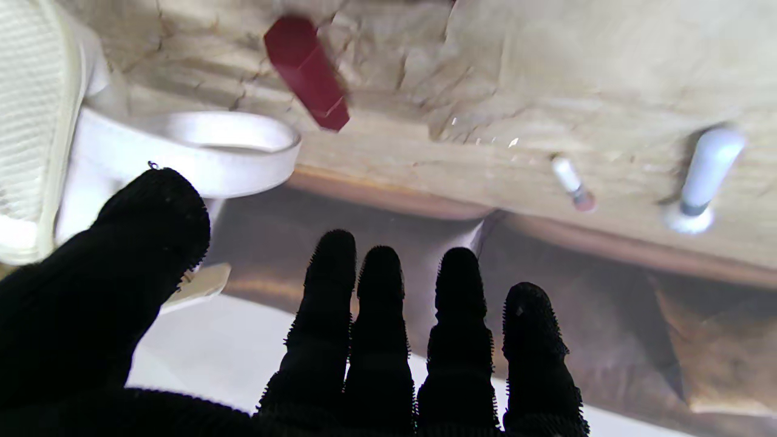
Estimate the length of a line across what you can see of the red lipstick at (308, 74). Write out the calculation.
Physical size ≈ 2.4 cm
Edge pixels: (286, 85), (331, 63)
Apparent size = √((331 - 286)² + (85 - 63)²) = 50 px
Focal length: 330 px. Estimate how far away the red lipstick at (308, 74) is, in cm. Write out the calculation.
Distance = focal length · physical size / apparent size = 330 · 2.4 / 50 = 15.8 cm
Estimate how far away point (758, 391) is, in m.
0.371
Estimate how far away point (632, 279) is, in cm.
41.8
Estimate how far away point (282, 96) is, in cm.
23.3
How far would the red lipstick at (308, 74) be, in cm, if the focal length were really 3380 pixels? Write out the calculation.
Distance = focal length · physical size / apparent size = 3380 · 2.4 / 50 = 162.2 cm
